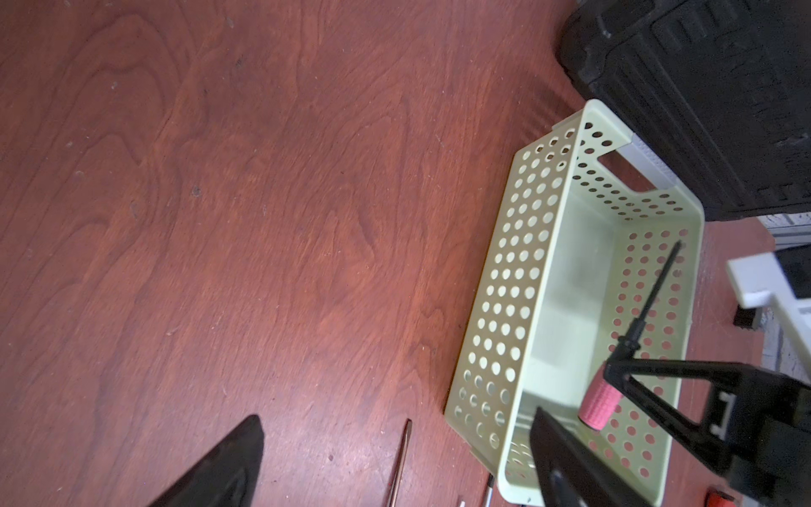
Operator: Determine if the end effector, advanced 0.05 metres along its pointing direction, would still be short of the red-handled screwdriver. True or false?
Robot: True
Operator: I need to line up with the red-handled screwdriver. How far sideways? Report lengths in m.
Robot: 0.174 right
